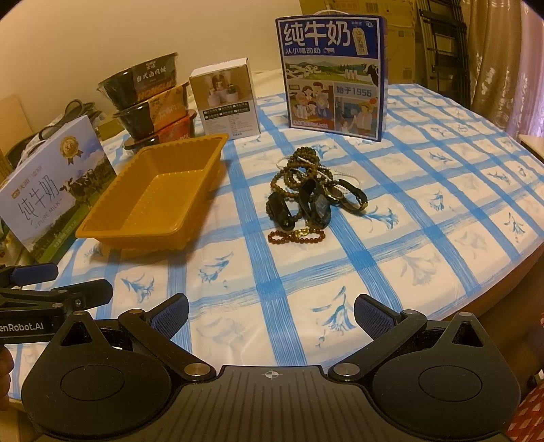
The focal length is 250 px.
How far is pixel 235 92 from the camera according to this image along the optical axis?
0.500 m

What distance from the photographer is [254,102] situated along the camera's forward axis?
0.529 metres

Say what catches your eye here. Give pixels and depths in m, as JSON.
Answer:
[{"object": "checked worktop", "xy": [424, 217], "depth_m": 0.320}, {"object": "blue carton", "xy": [335, 73], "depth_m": 0.434}]

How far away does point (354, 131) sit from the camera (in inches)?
20.01

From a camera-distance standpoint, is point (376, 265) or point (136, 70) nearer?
point (376, 265)

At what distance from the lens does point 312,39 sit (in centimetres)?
39.8

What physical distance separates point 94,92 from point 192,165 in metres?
1.094

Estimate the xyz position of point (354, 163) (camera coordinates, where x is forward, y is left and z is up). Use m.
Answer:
(0.440, -0.155, 0.133)

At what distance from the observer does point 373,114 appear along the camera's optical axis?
458 millimetres

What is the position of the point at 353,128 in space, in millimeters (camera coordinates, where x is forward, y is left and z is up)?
(504, -180, 236)

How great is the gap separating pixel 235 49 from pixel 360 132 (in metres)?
0.986

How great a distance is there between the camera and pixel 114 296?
0.990 feet

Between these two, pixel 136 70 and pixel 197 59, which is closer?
pixel 136 70

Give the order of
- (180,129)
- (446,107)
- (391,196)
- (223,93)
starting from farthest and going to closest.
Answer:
1. (446,107)
2. (180,129)
3. (223,93)
4. (391,196)

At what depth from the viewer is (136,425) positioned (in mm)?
34

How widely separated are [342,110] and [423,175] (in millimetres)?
226

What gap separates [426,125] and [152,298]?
2.347ft

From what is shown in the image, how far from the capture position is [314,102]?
0.509 metres
